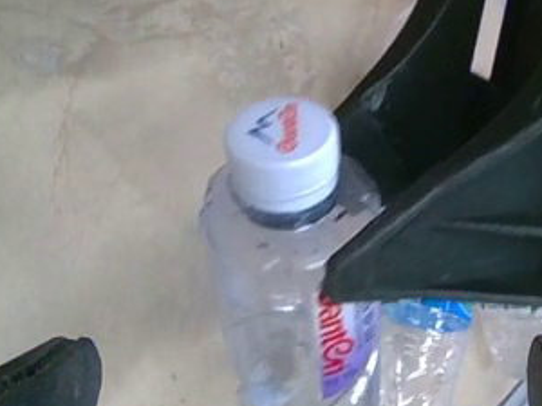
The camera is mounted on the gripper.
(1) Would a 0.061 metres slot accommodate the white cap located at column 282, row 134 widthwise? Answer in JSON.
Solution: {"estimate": true}
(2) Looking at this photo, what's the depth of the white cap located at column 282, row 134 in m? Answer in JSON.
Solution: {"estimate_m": 0.212}
